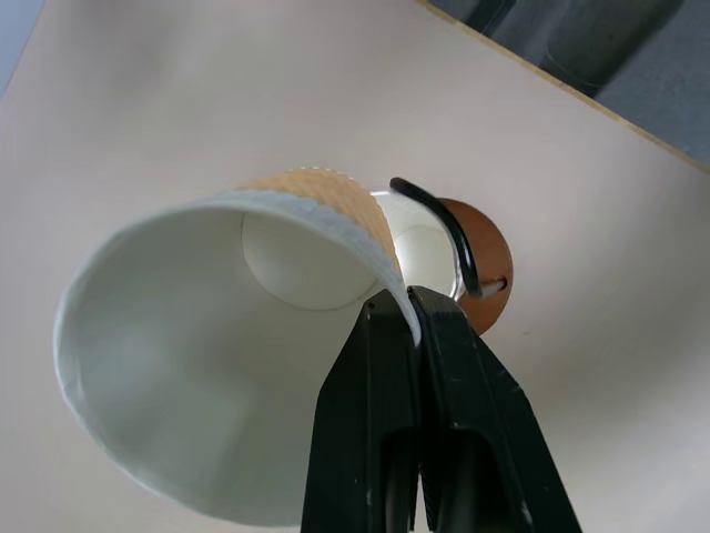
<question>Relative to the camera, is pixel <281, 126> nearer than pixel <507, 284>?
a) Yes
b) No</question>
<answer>b</answer>
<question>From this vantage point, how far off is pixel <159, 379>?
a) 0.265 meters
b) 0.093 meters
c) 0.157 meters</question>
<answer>b</answer>
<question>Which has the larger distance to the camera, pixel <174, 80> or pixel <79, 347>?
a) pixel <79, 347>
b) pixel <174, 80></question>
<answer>b</answer>
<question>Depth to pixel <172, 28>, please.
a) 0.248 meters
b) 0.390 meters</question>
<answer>b</answer>
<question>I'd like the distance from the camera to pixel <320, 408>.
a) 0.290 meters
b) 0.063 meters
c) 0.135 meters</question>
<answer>b</answer>
